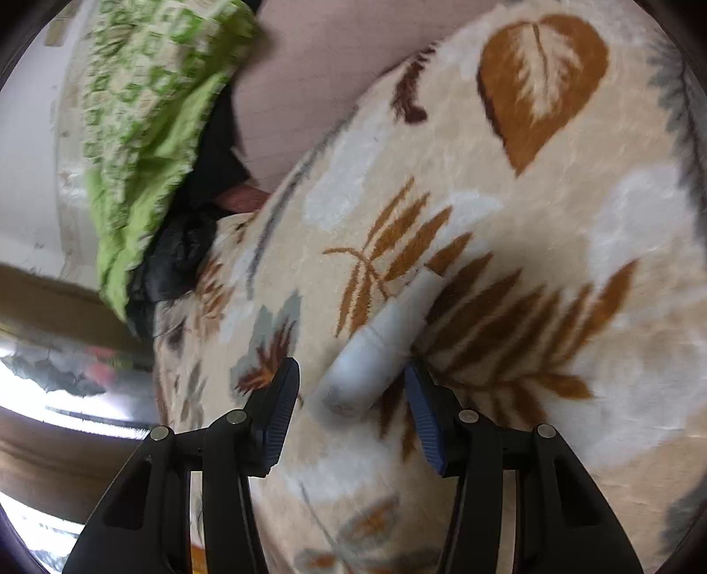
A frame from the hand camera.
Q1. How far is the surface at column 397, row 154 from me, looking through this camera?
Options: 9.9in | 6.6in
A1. 6.6in

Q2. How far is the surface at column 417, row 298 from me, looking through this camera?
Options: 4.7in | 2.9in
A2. 4.7in

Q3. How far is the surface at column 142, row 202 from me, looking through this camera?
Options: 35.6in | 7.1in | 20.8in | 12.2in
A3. 12.2in

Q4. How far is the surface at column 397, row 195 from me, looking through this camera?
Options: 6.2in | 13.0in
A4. 6.2in

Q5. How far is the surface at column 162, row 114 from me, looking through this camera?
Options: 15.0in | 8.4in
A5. 8.4in

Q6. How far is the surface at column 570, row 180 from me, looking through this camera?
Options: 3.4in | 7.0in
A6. 3.4in

